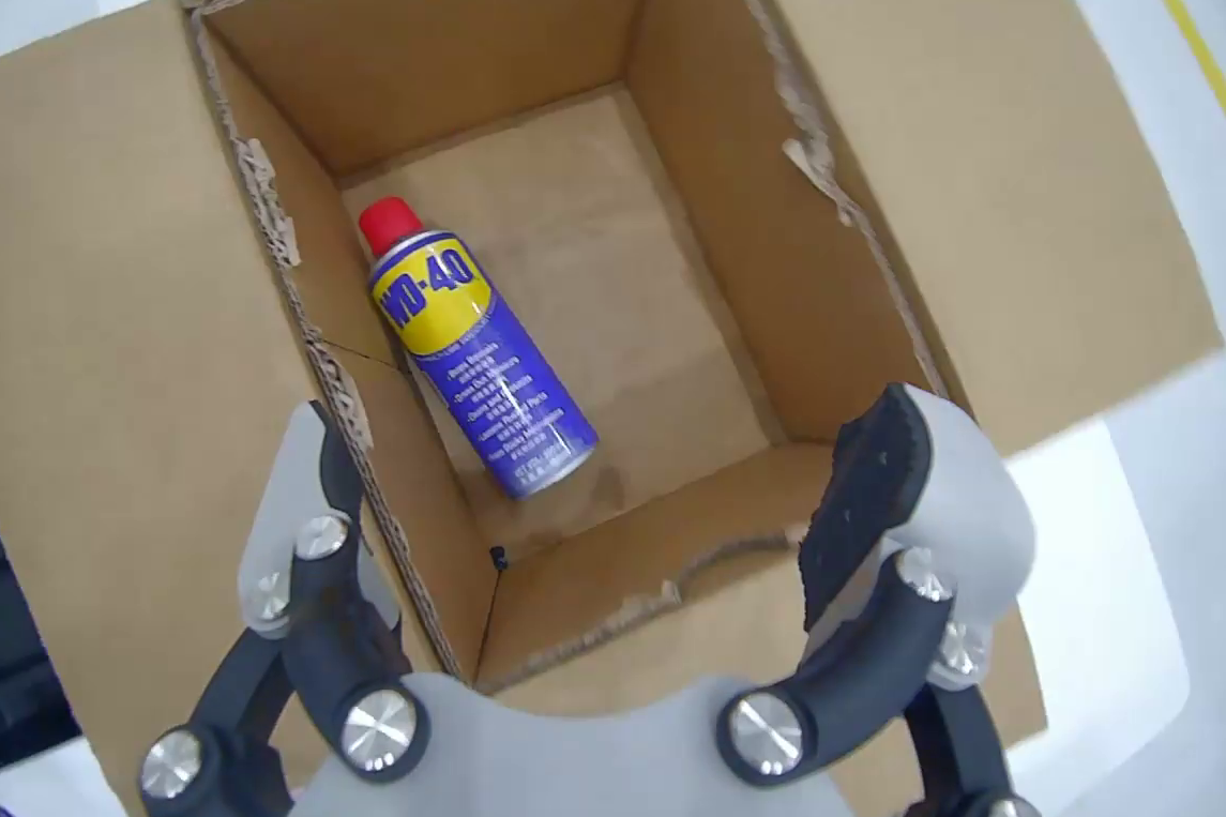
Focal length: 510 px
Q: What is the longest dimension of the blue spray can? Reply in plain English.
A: The longest measurement of the blue spray can is around 19 centimetres.
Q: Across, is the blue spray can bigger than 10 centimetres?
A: no
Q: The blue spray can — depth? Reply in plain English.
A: Relative to the camera, the blue spray can sits at a depth of 28 centimetres.
